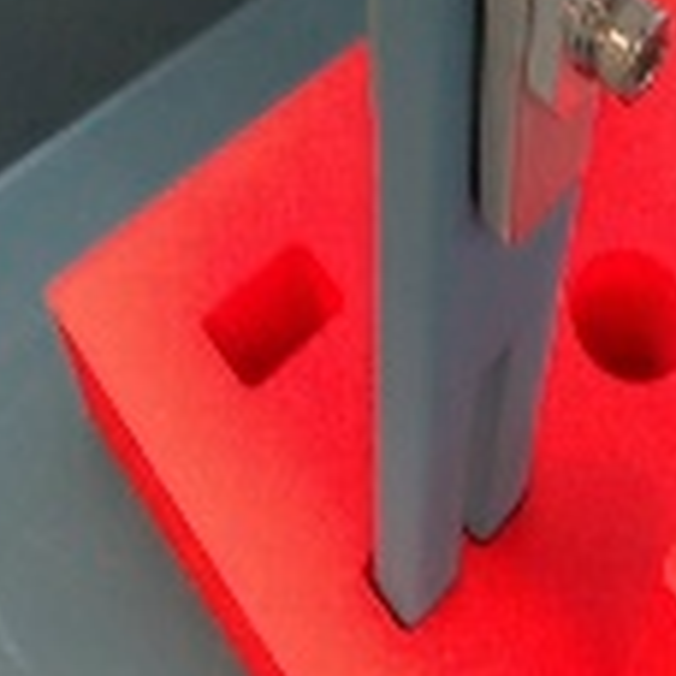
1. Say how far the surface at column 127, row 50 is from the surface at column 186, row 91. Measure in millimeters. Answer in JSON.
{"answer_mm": 26}
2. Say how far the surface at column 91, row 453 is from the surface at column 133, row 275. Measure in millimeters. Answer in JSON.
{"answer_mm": 56}
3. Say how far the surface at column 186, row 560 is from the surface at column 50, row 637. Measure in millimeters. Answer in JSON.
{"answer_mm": 43}
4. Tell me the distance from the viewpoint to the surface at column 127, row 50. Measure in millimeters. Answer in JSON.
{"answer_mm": 373}
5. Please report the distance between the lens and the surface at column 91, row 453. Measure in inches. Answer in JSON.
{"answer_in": 12.0}
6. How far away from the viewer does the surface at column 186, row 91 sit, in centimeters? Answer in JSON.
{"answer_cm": 37.5}
